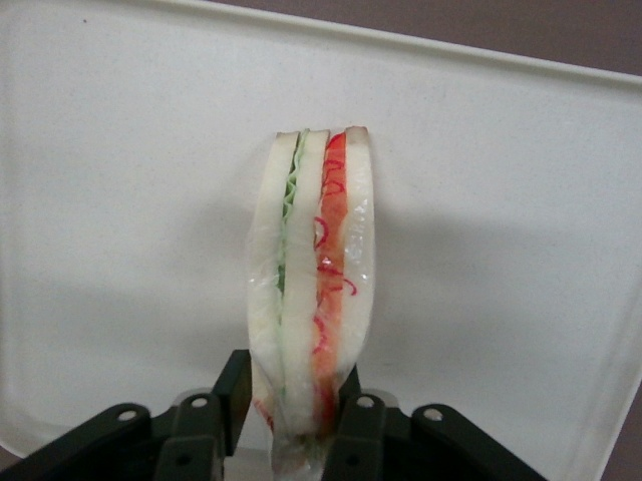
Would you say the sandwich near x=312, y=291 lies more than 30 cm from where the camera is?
no

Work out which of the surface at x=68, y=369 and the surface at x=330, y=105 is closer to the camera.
The closer one is the surface at x=330, y=105.

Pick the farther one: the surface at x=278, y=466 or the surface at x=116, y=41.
The surface at x=116, y=41 is more distant.

